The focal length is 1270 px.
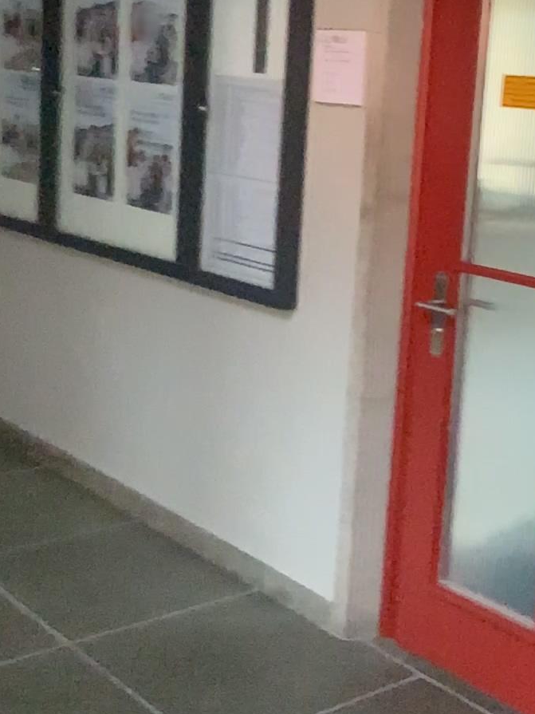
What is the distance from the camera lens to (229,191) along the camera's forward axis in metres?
3.94

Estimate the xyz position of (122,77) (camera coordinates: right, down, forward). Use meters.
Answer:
(-0.50, -0.96, 4.36)

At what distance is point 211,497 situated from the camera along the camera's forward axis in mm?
4213

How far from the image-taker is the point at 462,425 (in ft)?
11.7

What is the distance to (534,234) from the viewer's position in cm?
403

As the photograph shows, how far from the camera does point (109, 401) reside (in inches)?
182

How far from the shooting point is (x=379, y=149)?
3374 millimetres

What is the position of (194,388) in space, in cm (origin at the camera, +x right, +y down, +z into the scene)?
(-24, 10, 423)

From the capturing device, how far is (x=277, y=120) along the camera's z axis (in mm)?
3686

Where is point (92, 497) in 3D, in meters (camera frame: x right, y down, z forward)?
(-0.62, 0.49, 4.66)

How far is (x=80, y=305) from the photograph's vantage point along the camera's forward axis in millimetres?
4724

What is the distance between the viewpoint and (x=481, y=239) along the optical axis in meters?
4.11
